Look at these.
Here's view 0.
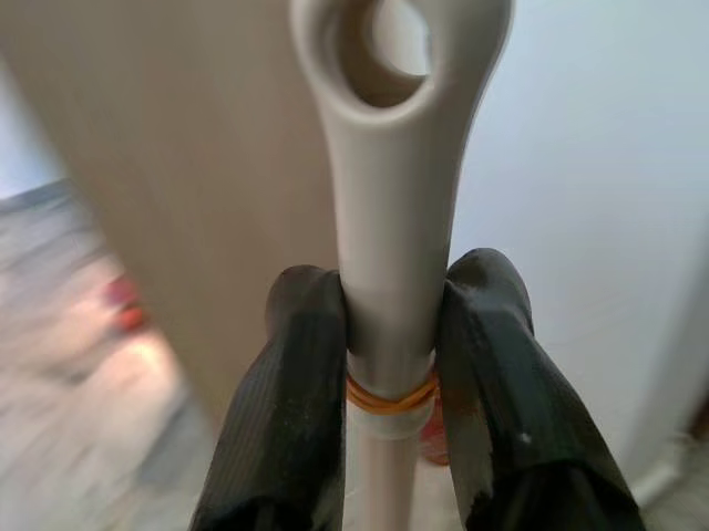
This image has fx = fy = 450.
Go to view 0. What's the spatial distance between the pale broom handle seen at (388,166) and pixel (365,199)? 8 millimetres
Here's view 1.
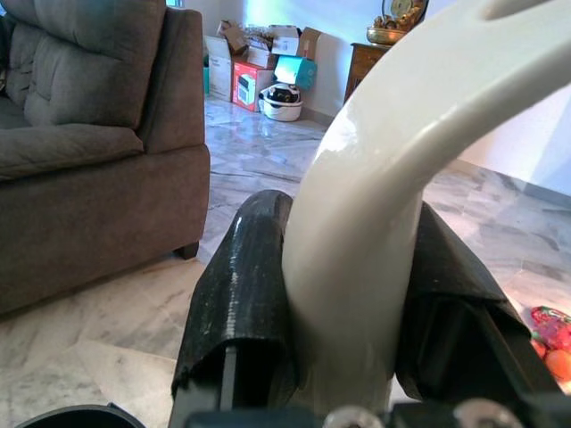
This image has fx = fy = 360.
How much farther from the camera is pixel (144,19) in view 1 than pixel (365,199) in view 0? 787 millimetres
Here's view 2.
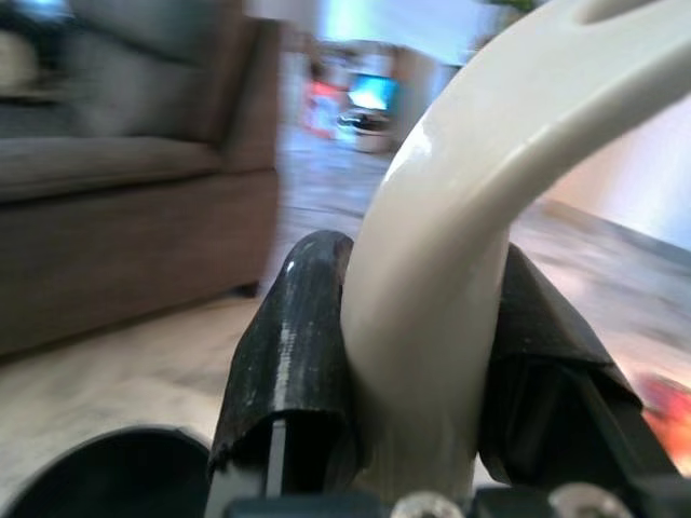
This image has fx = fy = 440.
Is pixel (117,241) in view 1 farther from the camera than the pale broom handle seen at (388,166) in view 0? Yes
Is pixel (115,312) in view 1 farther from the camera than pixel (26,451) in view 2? Yes
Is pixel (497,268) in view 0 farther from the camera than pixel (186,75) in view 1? No
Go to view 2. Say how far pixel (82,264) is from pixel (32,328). 177 millimetres
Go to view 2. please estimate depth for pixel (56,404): 951 millimetres
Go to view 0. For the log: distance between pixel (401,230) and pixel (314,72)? 27 millimetres
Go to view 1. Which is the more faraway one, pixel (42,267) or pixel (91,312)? Pixel (91,312)
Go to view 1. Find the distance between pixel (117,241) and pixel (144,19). 573 millimetres
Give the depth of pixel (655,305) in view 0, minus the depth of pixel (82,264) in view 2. -519 millimetres
